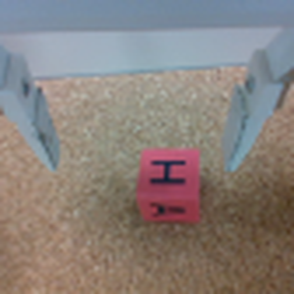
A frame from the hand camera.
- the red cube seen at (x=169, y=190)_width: 3.4 centimetres.
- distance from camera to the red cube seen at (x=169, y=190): 20.6 centimetres.
